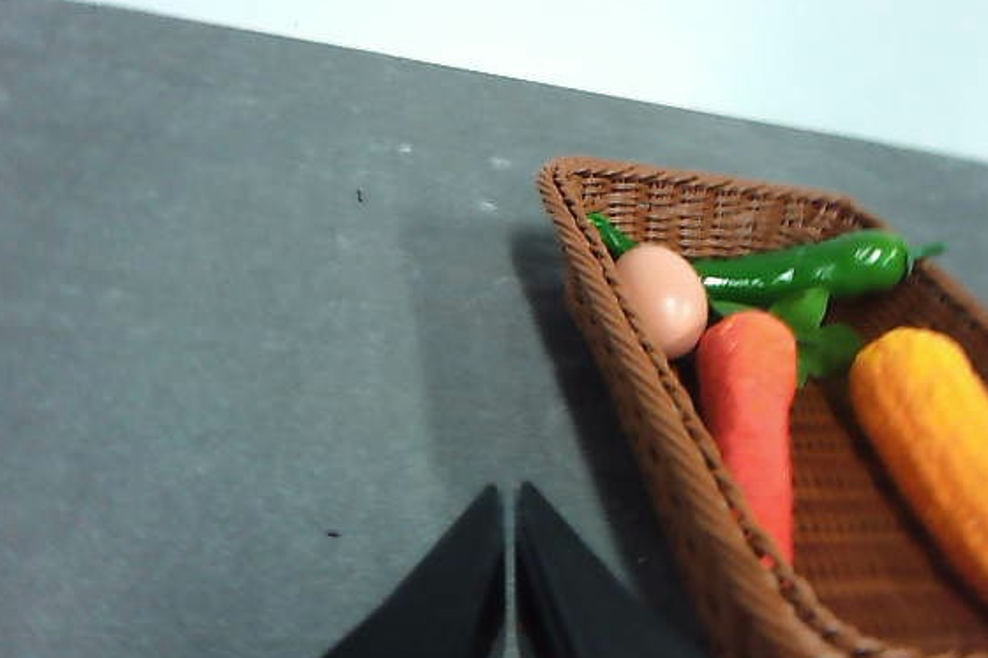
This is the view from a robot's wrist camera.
Where do I need to move, side to side and up and down, to be pointing at the basket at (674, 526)?
53 mm to the right, 87 mm down.
Which way should I jog the tool to line it up with the carrot, left or right?
Right.
aligned with the pale egg within 32 mm? Yes or no?
No.
Am I, at my fingertips, closer than 700 mm to the green pepper? Yes or no?
Yes.
how far do I still have to push forward to be even with the pale egg
225 mm.
Tell me the along-axis distance from the gripper's tips to the corn.
147 mm.
The corn: left or right of the hand?
Right.
